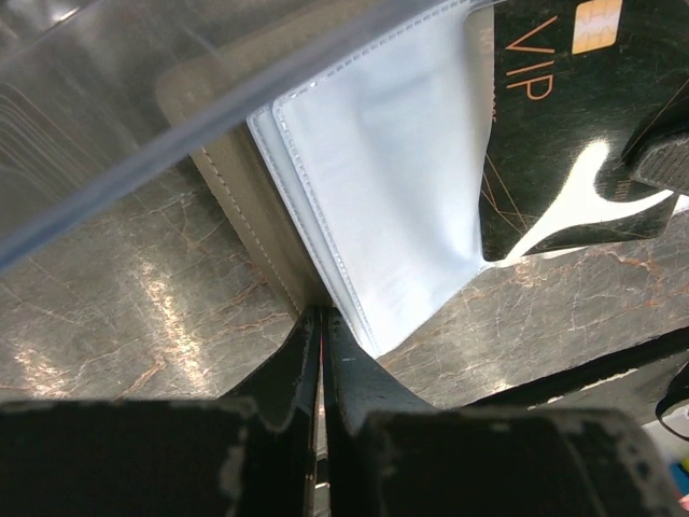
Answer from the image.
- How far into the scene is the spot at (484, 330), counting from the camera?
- Approximately 20.1 centimeters
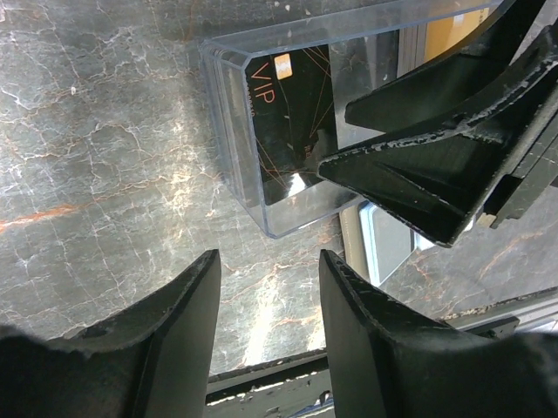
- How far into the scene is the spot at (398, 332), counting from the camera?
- Approximately 7.2 centimeters
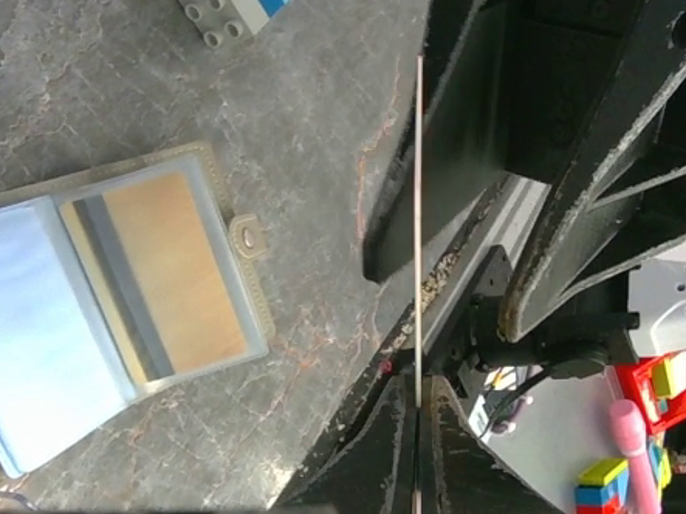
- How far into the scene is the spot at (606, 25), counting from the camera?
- Approximately 18.3 centimeters
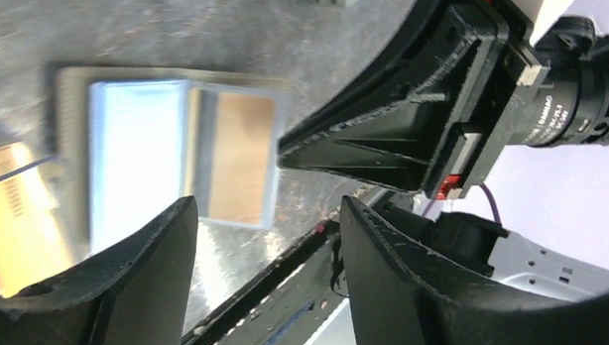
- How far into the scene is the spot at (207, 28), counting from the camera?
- Approximately 26.8 centimeters
